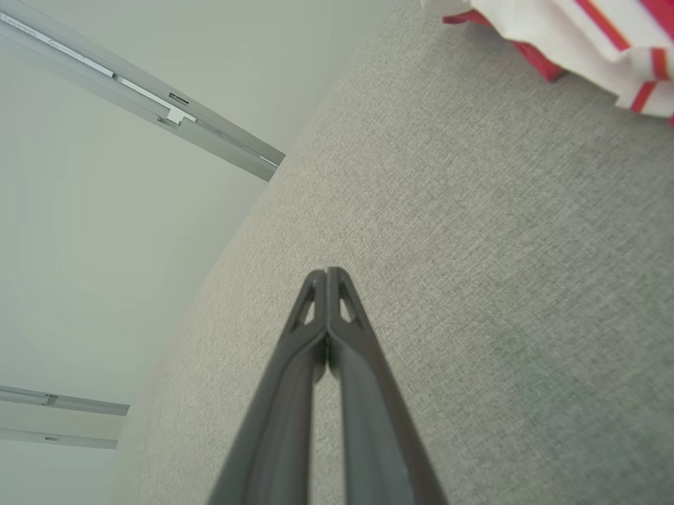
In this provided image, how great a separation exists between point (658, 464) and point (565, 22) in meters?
0.149

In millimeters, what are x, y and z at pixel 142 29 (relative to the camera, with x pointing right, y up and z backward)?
(-289, 332, -482)

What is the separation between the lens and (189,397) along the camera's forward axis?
36.2 centimetres

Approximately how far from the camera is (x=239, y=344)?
30.4 cm

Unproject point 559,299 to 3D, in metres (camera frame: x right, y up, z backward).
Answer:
(0.080, -0.017, -0.129)

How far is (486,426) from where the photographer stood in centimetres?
13.3

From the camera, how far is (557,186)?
14.3 cm

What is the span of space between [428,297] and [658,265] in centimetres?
8.4

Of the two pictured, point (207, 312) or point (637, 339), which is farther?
point (207, 312)

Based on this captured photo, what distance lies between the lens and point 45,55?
1.462ft

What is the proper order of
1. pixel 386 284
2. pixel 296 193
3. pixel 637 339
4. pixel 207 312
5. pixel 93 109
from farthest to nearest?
pixel 93 109
pixel 207 312
pixel 296 193
pixel 386 284
pixel 637 339

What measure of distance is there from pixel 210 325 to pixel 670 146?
39.8cm

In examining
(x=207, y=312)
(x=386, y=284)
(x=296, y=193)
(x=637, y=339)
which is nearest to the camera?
(x=637, y=339)

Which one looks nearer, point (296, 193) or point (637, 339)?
point (637, 339)

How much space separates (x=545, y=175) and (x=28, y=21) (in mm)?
642

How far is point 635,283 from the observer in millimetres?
115

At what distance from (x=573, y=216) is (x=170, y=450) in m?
0.407

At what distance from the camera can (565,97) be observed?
6.05 inches

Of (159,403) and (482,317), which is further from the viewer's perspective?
(159,403)

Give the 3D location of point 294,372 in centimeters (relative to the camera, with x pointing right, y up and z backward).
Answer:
(-0.9, -2.4, -6.8)

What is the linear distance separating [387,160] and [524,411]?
6.45 inches

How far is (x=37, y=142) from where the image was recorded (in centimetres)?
50.8

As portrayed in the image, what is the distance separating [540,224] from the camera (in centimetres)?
14.3
